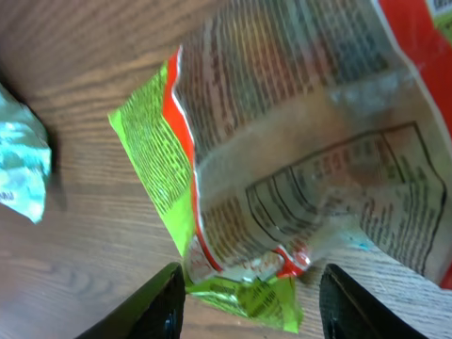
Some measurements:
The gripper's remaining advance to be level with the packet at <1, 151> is 11.7 centimeters.
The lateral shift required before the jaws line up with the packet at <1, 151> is 16.9 centimeters to the left.
